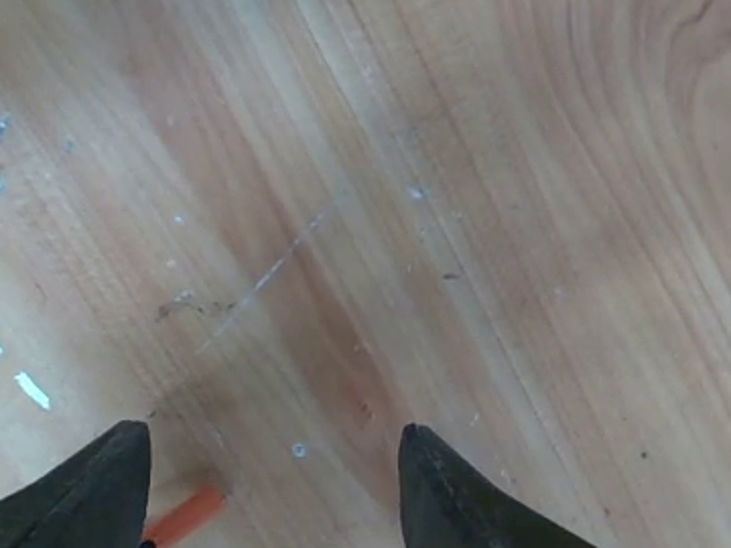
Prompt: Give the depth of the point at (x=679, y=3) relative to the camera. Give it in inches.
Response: The point at (x=679, y=3) sits about 6.0 in away.

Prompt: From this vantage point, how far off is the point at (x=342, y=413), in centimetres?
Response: The camera is 16.0 cm from the point at (x=342, y=413).

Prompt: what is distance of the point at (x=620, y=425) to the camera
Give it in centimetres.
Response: Roughly 17.0 cm from the viewpoint.

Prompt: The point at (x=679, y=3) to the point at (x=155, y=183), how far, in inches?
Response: Just about 4.0 in.

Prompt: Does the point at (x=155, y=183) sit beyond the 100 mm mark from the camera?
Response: yes

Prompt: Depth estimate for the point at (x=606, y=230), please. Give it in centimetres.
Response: Looks like 16.0 cm.

